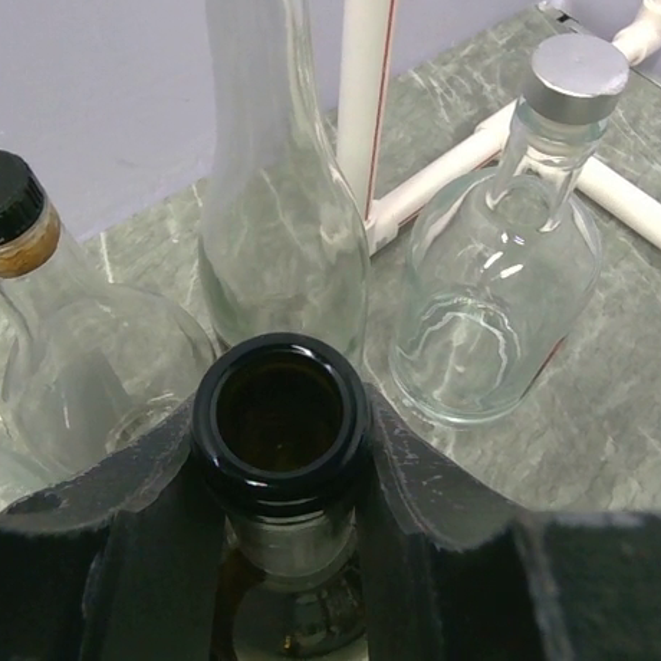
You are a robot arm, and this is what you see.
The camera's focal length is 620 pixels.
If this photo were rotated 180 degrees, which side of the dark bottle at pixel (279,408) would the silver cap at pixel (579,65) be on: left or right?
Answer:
left
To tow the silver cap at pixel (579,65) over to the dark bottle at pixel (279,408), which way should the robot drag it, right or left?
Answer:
left
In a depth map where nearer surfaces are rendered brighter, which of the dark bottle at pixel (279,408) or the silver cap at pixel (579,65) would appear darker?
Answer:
the silver cap
